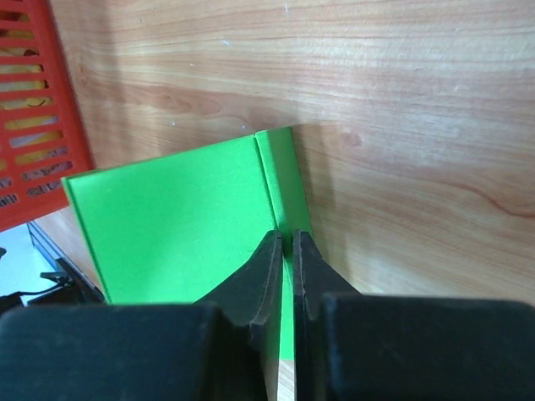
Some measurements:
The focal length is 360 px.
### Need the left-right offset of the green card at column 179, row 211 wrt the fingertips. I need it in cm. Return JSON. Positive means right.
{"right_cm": -4.4}

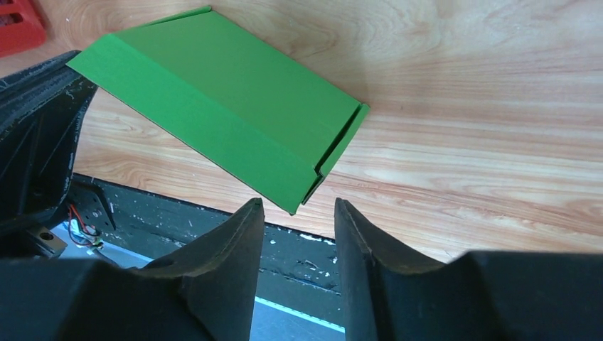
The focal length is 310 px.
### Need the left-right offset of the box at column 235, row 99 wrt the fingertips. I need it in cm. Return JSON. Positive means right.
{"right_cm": -2.5}

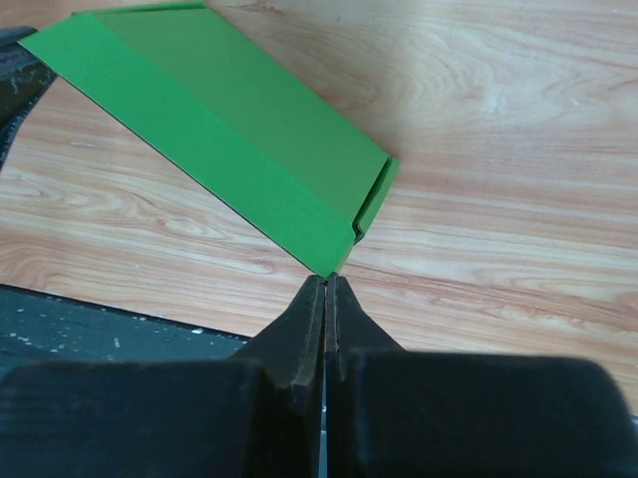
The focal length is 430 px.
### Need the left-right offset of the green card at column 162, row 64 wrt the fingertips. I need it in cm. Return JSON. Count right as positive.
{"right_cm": -5.2}

